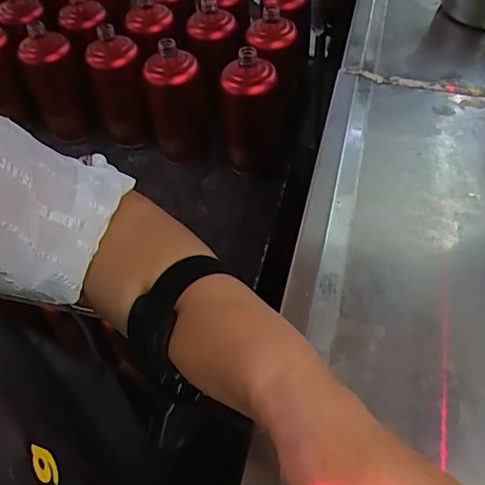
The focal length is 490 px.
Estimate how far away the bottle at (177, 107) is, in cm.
70.1
